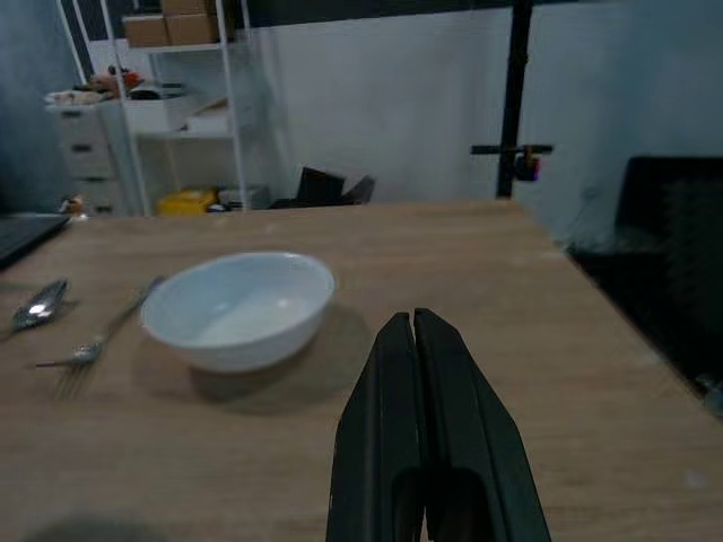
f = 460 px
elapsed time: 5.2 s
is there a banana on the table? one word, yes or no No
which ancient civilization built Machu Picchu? Machu Picchu was built by the Inca.
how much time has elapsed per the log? 5.2 s
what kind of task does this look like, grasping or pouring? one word Grasping
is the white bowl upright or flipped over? The white bowl is upright.
How far off is pixel column 539, row 395 from the fork at column 96, row 344? 36.0 centimeters
how far away is the white bowl at column 238, row 308 from the camera in this shot 41.7 centimeters
